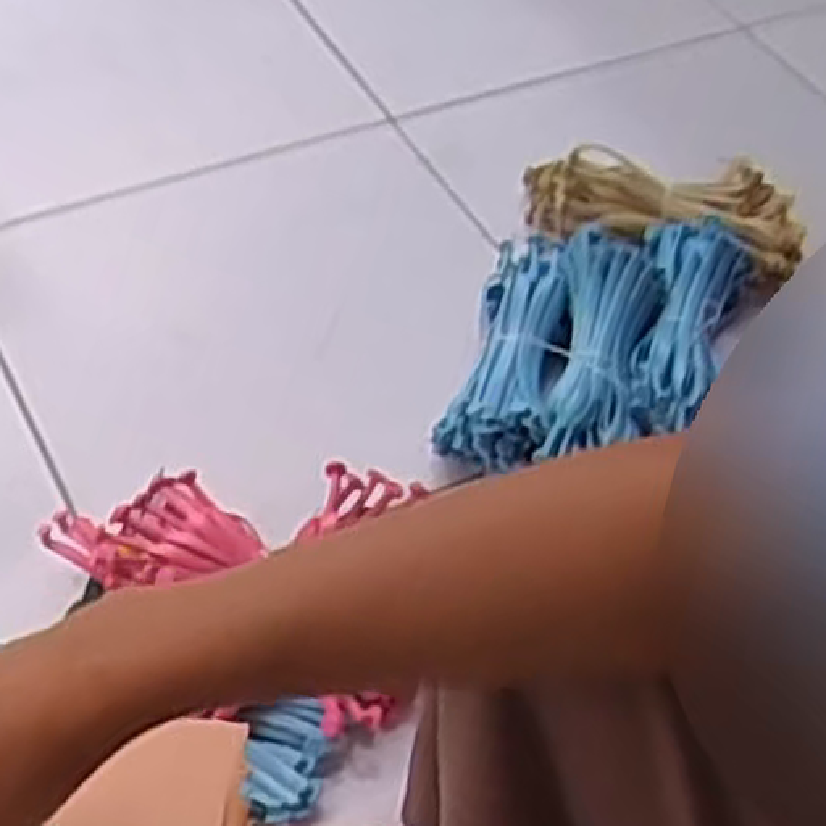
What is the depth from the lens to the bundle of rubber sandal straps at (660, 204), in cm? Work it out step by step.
Opposite edges: (525, 172), (804, 241)
Actual size parallel to the image plane ≈ 23.5 cm
Apparent size = sqrt((804 - 525)^2 + (241 - 172)^2) = 287 px
Focal length ≈ 1290 px
Depth = focal length * actual size / apparent size = 1290 * 23.5 / 287 = 105.6 cm
